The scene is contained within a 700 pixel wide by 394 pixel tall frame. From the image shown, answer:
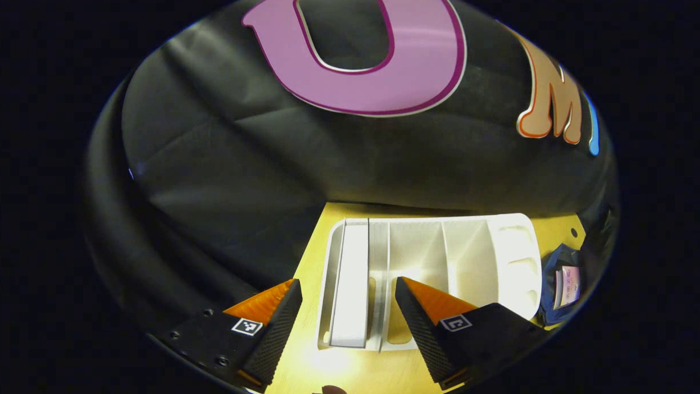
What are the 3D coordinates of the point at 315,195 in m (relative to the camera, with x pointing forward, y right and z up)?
(0.431, -0.084, 0.006)

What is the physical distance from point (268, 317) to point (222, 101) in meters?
0.326

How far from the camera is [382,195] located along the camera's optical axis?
1.287 feet

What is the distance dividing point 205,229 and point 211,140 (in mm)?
251

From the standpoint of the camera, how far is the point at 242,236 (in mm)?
408

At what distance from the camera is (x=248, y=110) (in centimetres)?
22.7

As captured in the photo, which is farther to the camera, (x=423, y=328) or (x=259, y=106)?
(x=259, y=106)

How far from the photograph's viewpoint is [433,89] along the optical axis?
147 mm

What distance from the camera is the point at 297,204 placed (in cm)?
43.3

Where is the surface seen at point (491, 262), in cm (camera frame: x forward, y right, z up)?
(20.9, 22.9, -11.8)

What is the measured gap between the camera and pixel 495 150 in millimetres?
234

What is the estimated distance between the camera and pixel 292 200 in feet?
1.363

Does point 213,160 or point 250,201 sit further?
point 250,201

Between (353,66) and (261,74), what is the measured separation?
0.439 feet

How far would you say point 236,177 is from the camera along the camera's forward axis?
314mm

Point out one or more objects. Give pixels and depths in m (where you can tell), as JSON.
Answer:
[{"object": "book", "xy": [350, 284]}, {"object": "bookshelf", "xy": [495, 261], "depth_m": 0.199}]

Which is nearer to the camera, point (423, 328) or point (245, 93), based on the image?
point (423, 328)

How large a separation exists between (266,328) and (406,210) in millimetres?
455
